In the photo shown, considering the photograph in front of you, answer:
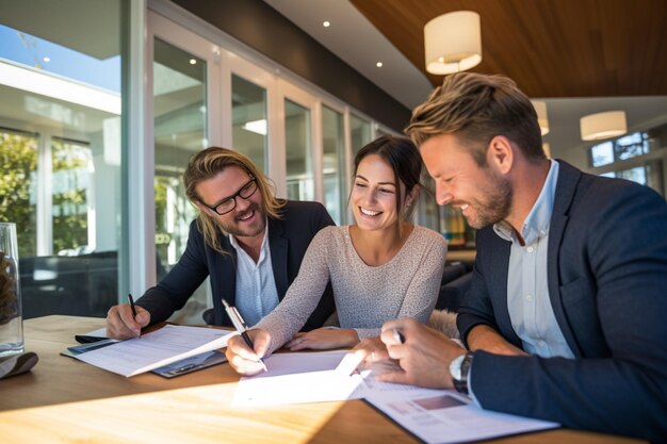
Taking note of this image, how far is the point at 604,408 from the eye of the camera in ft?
2.21

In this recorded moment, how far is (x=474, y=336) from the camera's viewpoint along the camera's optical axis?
3.69ft

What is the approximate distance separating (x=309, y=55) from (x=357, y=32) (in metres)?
0.59

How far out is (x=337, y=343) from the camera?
122 centimetres

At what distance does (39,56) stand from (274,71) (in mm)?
2308

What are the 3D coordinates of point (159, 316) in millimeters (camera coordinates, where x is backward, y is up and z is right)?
(-1697, -340, -625)

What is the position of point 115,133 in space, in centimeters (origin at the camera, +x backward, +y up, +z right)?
(-291, 54, -134)

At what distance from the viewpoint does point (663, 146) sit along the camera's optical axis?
27.8 ft

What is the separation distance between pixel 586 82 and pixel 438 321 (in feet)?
21.3

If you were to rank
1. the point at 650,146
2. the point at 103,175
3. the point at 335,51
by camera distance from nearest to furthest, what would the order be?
the point at 103,175 → the point at 335,51 → the point at 650,146

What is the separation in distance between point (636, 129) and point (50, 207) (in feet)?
32.5

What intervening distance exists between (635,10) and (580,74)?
1948 millimetres

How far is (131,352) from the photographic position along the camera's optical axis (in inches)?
48.7

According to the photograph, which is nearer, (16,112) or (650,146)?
(16,112)

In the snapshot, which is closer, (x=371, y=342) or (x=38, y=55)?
(x=371, y=342)

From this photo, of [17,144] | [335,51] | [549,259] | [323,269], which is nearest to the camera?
[549,259]

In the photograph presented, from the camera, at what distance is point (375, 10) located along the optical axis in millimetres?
4559

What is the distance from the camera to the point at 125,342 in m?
1.38

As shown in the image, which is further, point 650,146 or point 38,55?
point 650,146

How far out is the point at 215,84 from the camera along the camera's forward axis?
12.1 feet

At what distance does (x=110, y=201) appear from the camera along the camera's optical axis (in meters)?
2.85

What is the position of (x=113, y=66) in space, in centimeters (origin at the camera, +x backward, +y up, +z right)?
(-290, 95, -135)

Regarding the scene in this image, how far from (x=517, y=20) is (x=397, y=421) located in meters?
4.78
